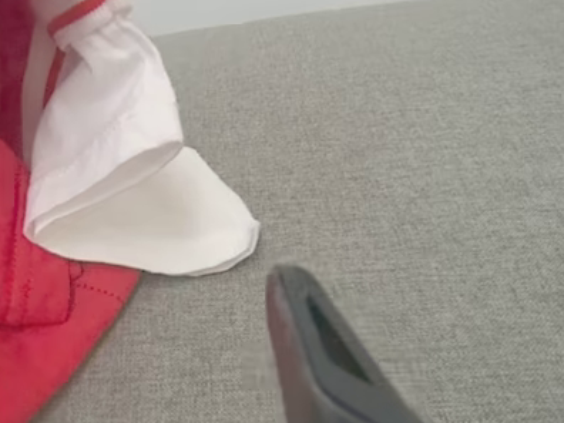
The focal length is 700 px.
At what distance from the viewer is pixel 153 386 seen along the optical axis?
0.623 ft

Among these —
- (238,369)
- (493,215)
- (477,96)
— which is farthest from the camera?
(477,96)

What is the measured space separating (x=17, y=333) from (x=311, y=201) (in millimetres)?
113

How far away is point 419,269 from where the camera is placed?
0.223m

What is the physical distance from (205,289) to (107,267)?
32mm

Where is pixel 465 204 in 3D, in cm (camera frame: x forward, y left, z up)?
(24.8, -6.0, 0.2)

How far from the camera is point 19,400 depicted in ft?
0.571

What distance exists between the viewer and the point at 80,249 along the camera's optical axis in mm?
205

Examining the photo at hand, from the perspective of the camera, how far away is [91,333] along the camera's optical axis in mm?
197

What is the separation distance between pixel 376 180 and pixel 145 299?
0.097 m

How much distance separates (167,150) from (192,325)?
0.181 feet

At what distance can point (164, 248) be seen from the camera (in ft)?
0.708

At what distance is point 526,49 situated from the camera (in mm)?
350

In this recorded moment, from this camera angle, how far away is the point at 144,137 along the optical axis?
0.186m

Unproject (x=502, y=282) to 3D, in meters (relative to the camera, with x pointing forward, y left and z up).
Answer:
(0.217, -0.063, -0.021)

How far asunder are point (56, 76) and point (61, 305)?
0.068 m

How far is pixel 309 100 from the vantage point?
1.052 ft

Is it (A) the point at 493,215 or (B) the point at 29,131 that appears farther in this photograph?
(A) the point at 493,215

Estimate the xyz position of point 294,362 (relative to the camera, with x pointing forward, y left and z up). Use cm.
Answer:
(9.3, -0.2, -2.0)

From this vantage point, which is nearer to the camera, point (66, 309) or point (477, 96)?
point (66, 309)

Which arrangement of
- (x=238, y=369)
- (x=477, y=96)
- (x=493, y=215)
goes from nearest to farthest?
1. (x=238, y=369)
2. (x=493, y=215)
3. (x=477, y=96)

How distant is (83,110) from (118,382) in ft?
0.261
